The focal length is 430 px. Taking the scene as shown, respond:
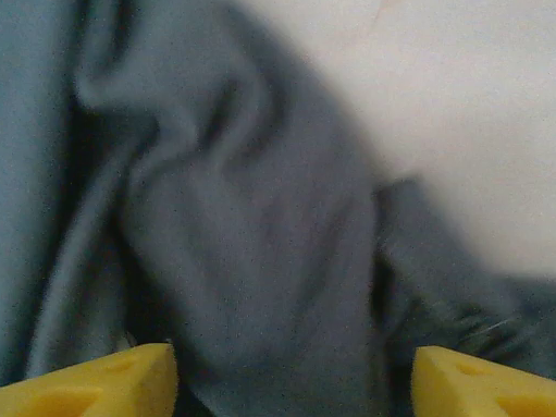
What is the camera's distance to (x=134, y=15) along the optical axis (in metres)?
0.120

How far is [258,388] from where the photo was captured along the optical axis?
0.347 ft

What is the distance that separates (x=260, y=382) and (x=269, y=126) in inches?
2.59

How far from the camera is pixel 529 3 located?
100 mm

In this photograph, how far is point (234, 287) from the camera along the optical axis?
0.353 ft

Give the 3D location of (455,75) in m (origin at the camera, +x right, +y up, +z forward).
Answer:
(0.045, 0.034, 0.108)

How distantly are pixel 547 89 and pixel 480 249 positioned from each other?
42mm

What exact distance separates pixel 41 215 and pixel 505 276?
0.120m

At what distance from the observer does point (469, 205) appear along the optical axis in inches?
4.30

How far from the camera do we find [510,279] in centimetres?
10.7

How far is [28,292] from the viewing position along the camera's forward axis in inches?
4.28

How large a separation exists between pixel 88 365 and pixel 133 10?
94 millimetres

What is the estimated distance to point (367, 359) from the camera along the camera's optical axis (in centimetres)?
10.5

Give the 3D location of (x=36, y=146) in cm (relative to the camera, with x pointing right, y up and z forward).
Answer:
(-6.2, 1.6, 11.1)

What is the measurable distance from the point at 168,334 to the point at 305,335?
0.036 metres

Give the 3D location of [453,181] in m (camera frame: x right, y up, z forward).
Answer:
(0.046, 0.007, 0.110)

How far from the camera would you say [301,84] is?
0.385ft

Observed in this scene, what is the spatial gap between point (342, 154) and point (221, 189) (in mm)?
33
